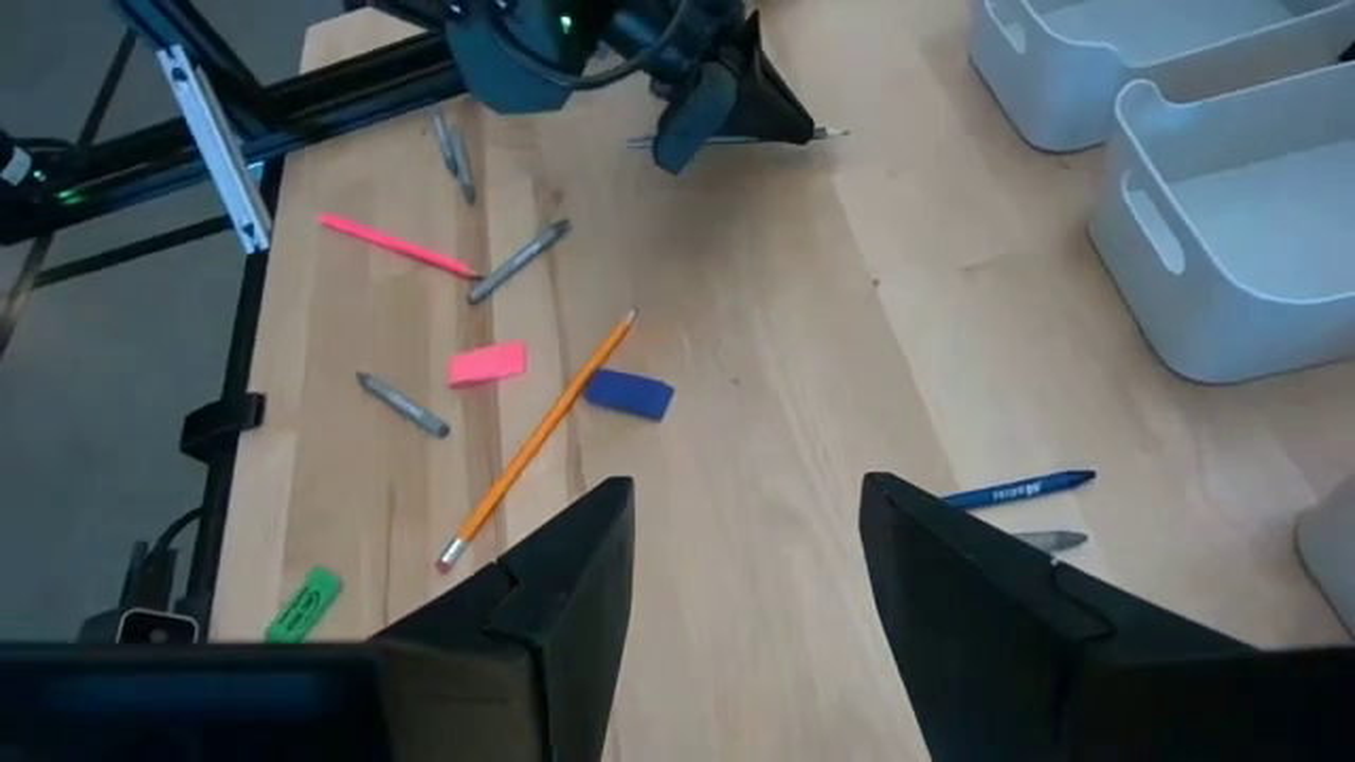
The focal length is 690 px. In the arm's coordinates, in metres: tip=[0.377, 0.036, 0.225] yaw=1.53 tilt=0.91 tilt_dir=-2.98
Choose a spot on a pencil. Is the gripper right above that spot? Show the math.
Pencil: pixel (572, 392)
Where the gripper would land: (835, 681)
Gap right in the image ~ -0.134 m
Gap up in the image ~ 0.161 m
Image right, in the arm's axes = (cos(yaw), sin(yaw)) = (cos(1.53), sin(1.53)) = (0.041, 0.999)
Image up, in the arm's axes = (-sin(yaw), cos(yaw)) = (-0.999, 0.041)
Move = gap right * image right + gap up * image up = -0.134 * (0.041, 0.999) + 0.161 * (-0.999, 0.041) = (-0.166, -0.127) m
Target = tip + move = (0.377, 0.036) + (-0.166, -0.127) = (0.211, -0.091) m
Distance to move = sqrt((-0.166)**2 + (-0.127)**2) = 0.209 m
Lined up (within 0.02 m)? 0.209 >= 0.02, so no
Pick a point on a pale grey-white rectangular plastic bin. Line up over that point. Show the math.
Pale grey-white rectangular plastic bin: pixel (1224, 204)
Where the gripper would land: (835, 681)
Gap right in the image ~ 0.236 m
Gap up in the image ~ 0.232 m
Image right, in the arm's axes = (cos(yaw), sin(yaw)) = (cos(1.53), sin(1.53)) = (0.041, 0.999)
Image up, in the arm's axes = (-sin(yaw), cos(yaw)) = (-0.999, 0.041)
Move = gap right * image right + gap up * image up = 0.236 * (0.041, 0.999) + 0.232 * (-0.999, 0.041) = (-0.222, 0.245) m
Target = tip + move = (0.377, 0.036) + (-0.222, 0.245) = (0.155, 0.281) m
Distance to move = sqrt((-0.222)**2 + 0.245**2) = 0.331 m
Lined up before moving (within 0.02 m)? 0.331 >= 0.02, so no
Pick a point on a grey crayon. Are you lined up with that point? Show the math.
Grey crayon: pixel (373, 384)
Where the gripper would land: (835, 681)
Gap right in the image ~ -0.272 m
Gap up in the image ~ 0.183 m
Image right, in the arm's axes = (cos(yaw), sin(yaw)) = (cos(1.53), sin(1.53)) = (0.041, 0.999)
Image up, in the arm's axes = (-sin(yaw), cos(yaw)) = (-0.999, 0.041)
Move = gap right * image right + gap up * image up = -0.272 * (0.041, 0.999) + 0.183 * (-0.999, 0.041) = (-0.194, -0.264) m
Target = tip + move = (0.377, 0.036) + (-0.194, -0.264) = (0.183, -0.228) m
Distance to move = sqrt((-0.194)**2 + (-0.264)**2) = 0.328 m
Lined up (within 0.02 m)? 0.328 >= 0.02, so no
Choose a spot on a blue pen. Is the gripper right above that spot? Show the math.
Blue pen: pixel (1019, 490)
Where the gripper would land: (835, 681)
Gap right in the image ~ 0.096 m
Gap up in the image ~ 0.082 m
Image right, in the arm's axes = (cos(yaw), sin(yaw)) = (cos(1.53), sin(1.53)) = (0.041, 0.999)
Image up, in the arm's axes = (-sin(yaw), cos(yaw)) = (-0.999, 0.041)
Move = gap right * image right + gap up * image up = 0.096 * (0.041, 0.999) + 0.082 * (-0.999, 0.041) = (-0.078, 0.099) m
Target = tip + move = (0.377, 0.036) + (-0.078, 0.099) = (0.299, 0.135) m
Distance to move = sqrt((-0.078)**2 + 0.099**2) = 0.126 m
Lined up (within 0.02 m)? 0.126 >= 0.02, so no
